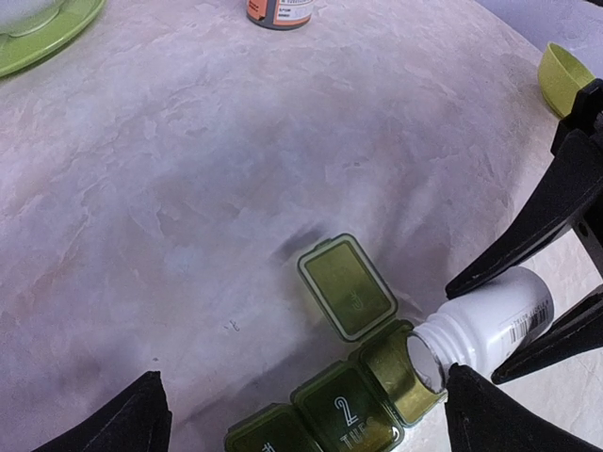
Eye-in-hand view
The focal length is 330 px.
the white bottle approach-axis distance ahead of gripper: 0.3 inches
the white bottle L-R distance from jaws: right: 2.3 inches
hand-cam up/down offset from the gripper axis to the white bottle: up: 0.6 inches
